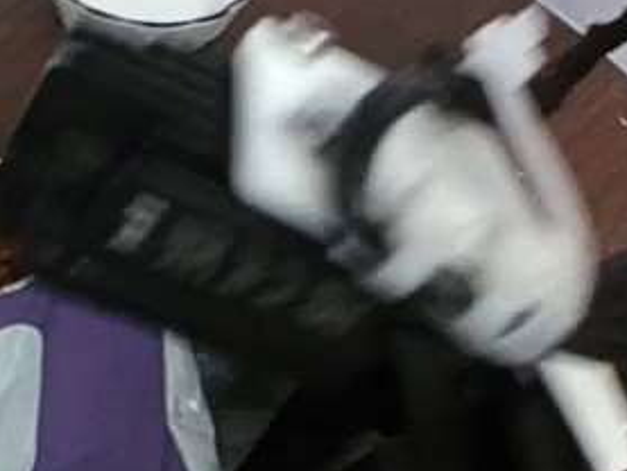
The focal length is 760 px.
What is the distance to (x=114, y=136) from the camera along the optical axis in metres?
0.069

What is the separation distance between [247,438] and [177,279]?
0.078 metres

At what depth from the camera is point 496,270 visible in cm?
7.3

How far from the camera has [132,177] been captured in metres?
0.068

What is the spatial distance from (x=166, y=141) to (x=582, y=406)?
70 millimetres

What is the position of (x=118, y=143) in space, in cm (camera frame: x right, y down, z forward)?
(-1.8, -0.9, 6.9)

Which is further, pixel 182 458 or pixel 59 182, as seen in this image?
pixel 182 458

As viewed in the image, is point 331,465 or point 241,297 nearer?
point 241,297

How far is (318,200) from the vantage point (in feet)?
0.234

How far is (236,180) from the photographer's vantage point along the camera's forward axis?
2.76 inches

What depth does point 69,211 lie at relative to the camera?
0.071m

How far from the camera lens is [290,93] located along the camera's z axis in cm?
7.5

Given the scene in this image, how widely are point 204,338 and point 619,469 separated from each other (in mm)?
63

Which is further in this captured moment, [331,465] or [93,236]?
[331,465]

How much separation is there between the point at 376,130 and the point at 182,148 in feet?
0.060

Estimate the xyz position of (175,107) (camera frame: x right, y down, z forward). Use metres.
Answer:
(-0.012, -0.012, 0.067)

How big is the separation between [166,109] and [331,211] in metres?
0.018

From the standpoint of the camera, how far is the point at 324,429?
0.451 ft

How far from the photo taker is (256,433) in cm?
14.7

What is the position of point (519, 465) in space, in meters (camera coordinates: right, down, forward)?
(0.031, 0.033, 0.105)
